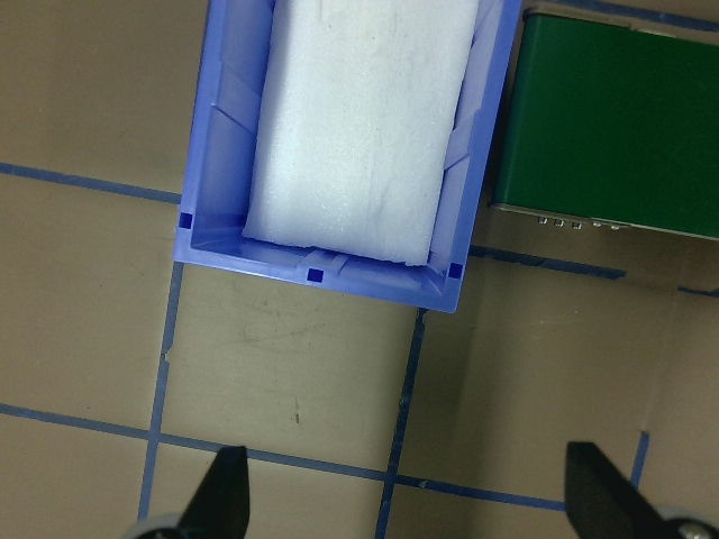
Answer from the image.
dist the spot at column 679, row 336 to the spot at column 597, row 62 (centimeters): 27.5
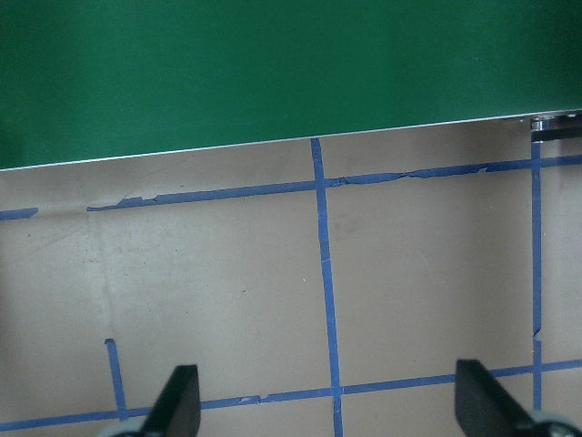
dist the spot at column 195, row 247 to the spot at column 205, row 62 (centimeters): 19.5
